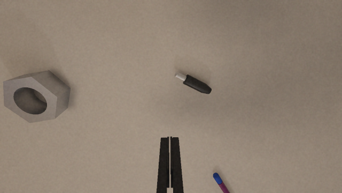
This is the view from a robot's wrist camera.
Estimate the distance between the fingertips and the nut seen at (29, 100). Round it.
Roughly 13cm.
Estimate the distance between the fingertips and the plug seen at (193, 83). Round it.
Roughly 6cm.
